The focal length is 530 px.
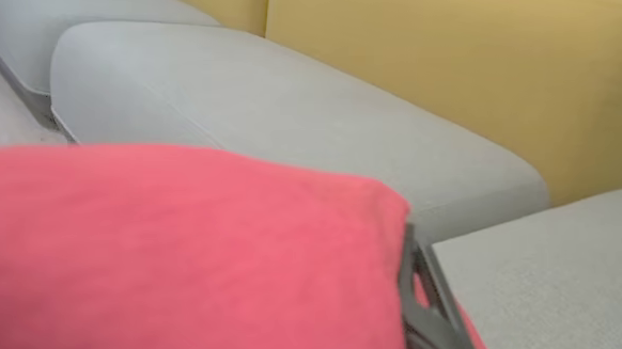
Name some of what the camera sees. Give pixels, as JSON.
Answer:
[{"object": "red-and-white garment", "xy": [125, 255]}]

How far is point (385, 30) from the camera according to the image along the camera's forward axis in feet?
4.354

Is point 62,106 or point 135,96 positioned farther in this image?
point 62,106

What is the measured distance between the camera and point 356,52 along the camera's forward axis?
1.422m

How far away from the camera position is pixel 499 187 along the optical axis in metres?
0.814

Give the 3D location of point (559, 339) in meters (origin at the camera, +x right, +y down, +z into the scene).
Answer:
(0.209, 0.140, 0.429)

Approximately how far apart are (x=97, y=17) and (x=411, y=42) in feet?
2.902

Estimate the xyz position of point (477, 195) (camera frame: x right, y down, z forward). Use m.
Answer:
(0.250, 0.034, 0.776)

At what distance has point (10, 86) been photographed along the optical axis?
1.961 m

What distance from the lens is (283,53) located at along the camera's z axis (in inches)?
52.72

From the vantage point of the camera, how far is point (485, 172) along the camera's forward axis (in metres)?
0.816

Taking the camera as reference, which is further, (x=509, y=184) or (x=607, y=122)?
(x=607, y=122)

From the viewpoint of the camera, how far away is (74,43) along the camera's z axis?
53.33 inches

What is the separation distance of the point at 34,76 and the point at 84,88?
438 millimetres

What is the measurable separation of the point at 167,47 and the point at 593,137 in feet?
3.015

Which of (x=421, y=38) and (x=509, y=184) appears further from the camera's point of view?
(x=421, y=38)

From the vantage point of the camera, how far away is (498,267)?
531mm

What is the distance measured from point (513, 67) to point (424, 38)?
0.255 metres
